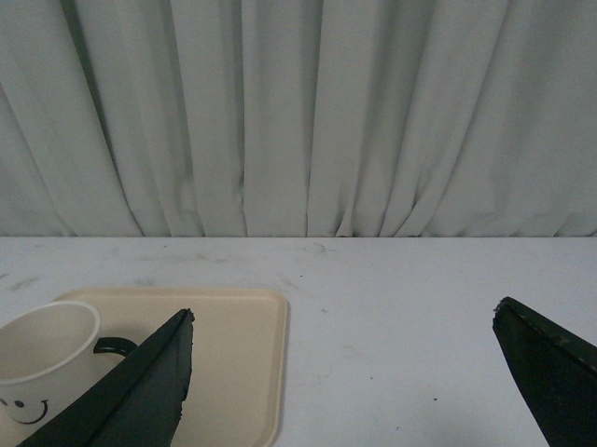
The distance between the lens and the spot at pixel column 21, row 111 is 19 inches.
The depth at the spot at pixel column 518, row 58 is 18 inches.
The estimated depth of the spot at pixel column 79, row 15 from the camera is 18 inches.
The actual distance between the spot at pixel column 21, row 111 and the spot at pixel column 79, row 15 is close to 6 inches.
Measured point to point, the spot at pixel column 99, row 236 and the spot at pixel column 140, row 308 are 9 inches apart.
The estimated depth of the spot at pixel column 63, row 254 from the camera is 24 inches.
